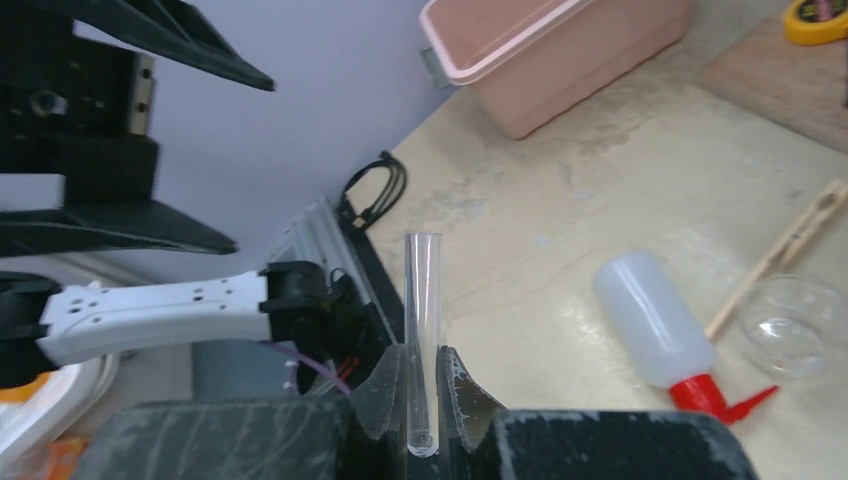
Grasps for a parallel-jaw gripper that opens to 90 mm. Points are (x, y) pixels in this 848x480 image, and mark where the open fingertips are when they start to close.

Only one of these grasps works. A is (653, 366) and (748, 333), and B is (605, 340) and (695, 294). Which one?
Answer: B

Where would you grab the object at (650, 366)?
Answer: [[612, 351], [704, 311]]

